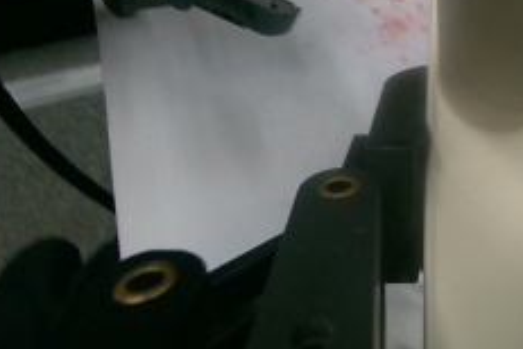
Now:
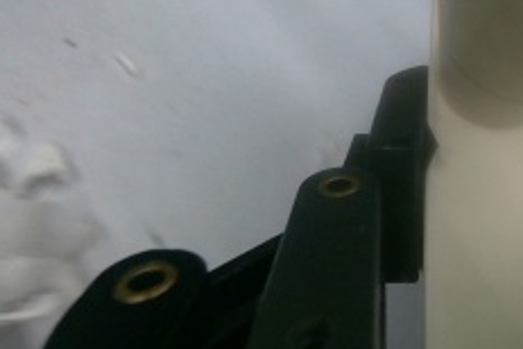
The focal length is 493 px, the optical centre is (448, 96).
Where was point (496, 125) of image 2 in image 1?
moved
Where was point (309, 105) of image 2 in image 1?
out of view
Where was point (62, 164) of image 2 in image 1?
out of view
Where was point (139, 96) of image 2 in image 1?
out of view
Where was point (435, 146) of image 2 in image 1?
moved
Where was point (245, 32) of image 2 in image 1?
out of view
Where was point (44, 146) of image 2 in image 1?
out of view
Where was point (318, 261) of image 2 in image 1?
on the gripper
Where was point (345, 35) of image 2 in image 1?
out of view
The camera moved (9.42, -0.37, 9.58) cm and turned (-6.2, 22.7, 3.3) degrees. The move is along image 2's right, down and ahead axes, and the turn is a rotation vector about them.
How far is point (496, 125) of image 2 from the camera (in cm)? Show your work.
Match in image 1: it moved, so can't triangulate
Depth by eye ≈ 9.4 cm
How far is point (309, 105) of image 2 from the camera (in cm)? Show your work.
Match in image 1: out of view, so can't triangulate
Depth by eye ≈ 20.5 cm
